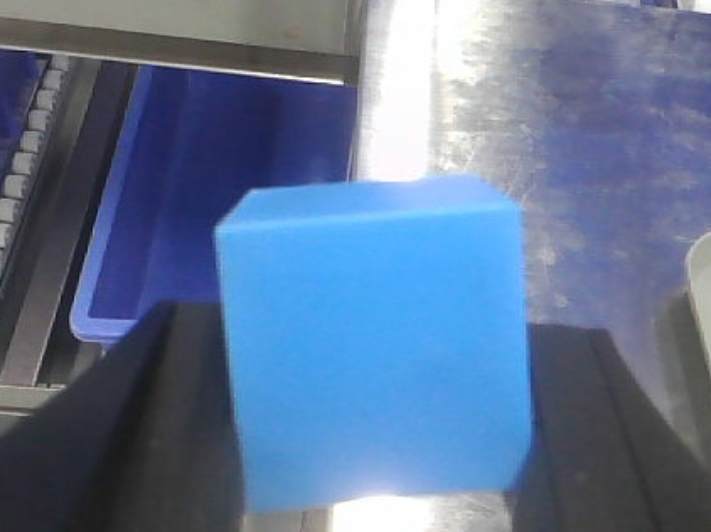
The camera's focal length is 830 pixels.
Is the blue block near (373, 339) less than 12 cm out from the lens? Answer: Yes
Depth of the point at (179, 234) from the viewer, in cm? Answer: It's roughly 104.1 cm from the lens.
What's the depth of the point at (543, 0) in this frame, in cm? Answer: Maybe 49.4 cm.
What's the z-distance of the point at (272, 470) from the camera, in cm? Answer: The depth is 10.4 cm.
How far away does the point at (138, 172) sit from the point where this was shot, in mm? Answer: Close to 943 mm.
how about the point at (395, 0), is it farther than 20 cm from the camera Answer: Yes
